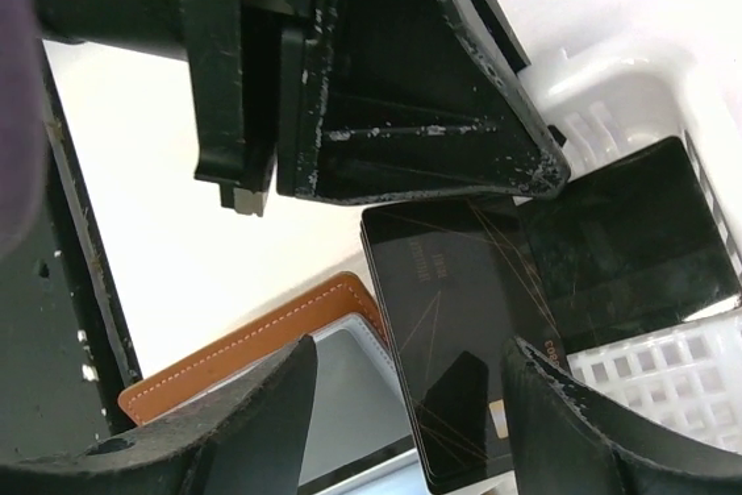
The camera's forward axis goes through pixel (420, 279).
Q: Find x, y, z, in millimetres, such that the black credit card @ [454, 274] is at the fingertip point plus (x, y, z) along the camera axes x right, y up, z backward.
A: (14, 22, -5)
